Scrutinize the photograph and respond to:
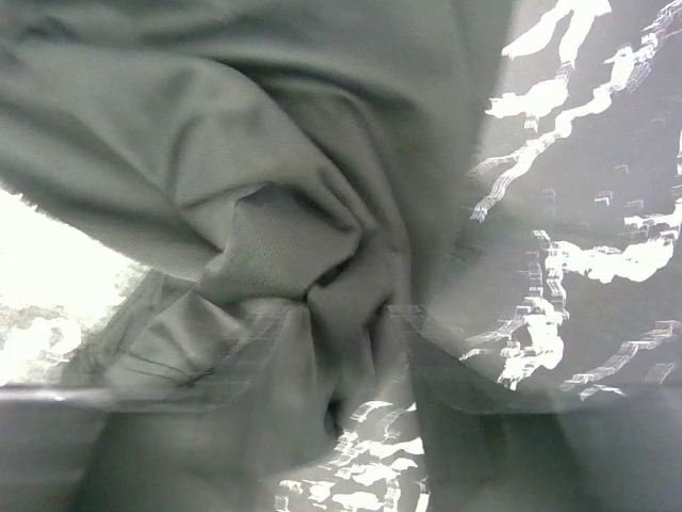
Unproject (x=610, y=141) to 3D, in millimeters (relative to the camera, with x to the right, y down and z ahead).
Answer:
(139, -63, 217)

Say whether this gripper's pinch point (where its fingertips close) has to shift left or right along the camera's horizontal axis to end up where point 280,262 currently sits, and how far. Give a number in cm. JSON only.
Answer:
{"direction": "left", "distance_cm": 2.6}

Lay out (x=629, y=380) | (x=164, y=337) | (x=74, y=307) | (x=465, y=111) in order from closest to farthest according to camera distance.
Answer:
(x=465, y=111) < (x=164, y=337) < (x=74, y=307) < (x=629, y=380)

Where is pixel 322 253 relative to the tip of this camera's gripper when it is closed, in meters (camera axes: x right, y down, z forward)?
(-0.008, -0.022, 0.031)

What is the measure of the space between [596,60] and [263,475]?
0.786ft

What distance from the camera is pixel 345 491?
0.247 m

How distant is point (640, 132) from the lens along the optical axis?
217 millimetres

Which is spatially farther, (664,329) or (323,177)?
(664,329)

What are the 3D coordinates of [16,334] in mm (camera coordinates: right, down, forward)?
(-177, 40, 222)

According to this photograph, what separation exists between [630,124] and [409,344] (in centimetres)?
19.6

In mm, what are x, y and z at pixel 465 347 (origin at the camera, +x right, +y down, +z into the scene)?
(67, 49, 234)

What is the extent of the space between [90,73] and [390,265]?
15.8 cm

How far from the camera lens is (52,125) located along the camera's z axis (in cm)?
19.0

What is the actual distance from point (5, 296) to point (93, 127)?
107 mm

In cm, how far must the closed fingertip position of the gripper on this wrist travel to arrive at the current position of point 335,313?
3.2

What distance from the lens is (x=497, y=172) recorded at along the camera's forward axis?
0.217 metres

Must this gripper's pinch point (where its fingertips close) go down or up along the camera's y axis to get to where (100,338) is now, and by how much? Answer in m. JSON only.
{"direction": "down", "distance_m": 0.021}

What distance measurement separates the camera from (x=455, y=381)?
0.268ft

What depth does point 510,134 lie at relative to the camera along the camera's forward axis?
0.214 m

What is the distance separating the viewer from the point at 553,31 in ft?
0.677

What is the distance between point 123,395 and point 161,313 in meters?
0.048

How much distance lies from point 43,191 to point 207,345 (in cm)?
10.7

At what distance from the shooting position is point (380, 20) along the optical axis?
0.548 ft

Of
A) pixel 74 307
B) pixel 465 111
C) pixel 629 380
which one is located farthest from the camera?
pixel 629 380

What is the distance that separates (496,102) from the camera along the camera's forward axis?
211 millimetres

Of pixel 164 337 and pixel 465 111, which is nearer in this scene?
pixel 465 111

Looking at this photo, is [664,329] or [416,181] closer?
[416,181]
